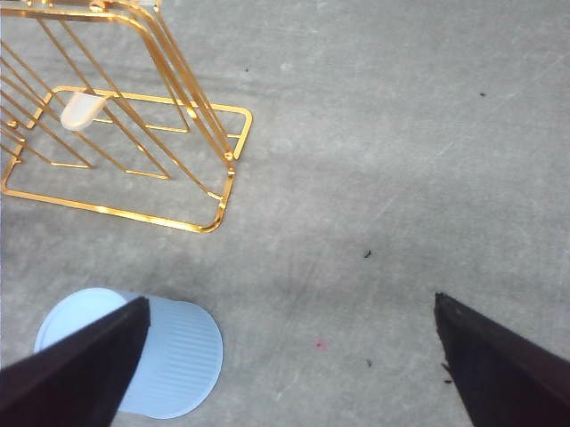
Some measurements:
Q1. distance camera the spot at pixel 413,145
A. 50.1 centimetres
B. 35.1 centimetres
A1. B

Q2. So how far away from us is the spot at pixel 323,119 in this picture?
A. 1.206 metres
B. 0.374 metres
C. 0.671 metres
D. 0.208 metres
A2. B

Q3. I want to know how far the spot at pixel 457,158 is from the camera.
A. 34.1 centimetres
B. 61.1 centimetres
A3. A

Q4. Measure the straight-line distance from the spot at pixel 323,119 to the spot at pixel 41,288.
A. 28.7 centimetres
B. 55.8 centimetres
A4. A

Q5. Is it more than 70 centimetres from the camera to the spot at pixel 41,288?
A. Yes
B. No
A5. B

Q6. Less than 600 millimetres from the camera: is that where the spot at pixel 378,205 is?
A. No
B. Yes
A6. B

